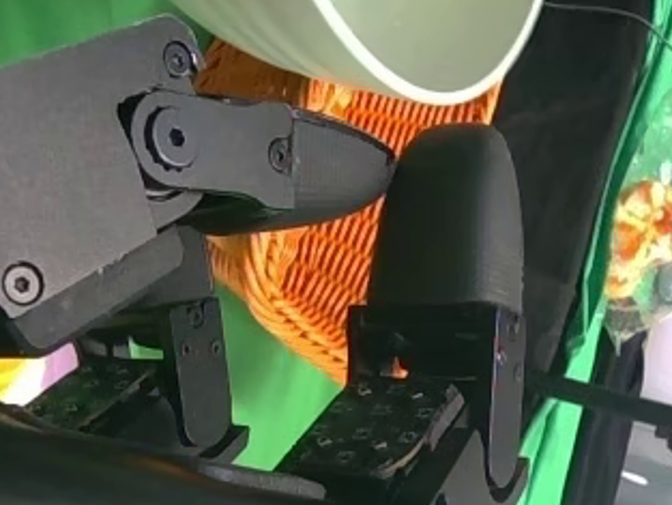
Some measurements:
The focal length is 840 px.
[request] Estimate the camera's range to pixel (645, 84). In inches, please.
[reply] 39.4
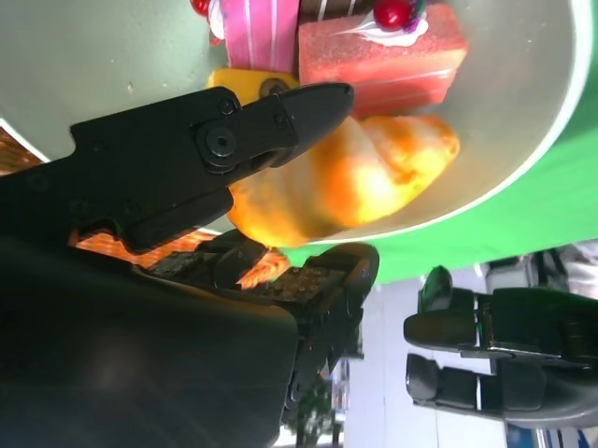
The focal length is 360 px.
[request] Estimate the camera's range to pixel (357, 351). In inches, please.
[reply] 44.2
